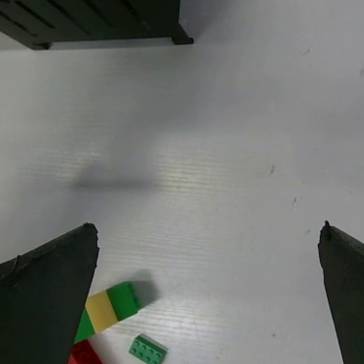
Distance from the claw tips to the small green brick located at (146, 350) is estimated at 27.2 cm.
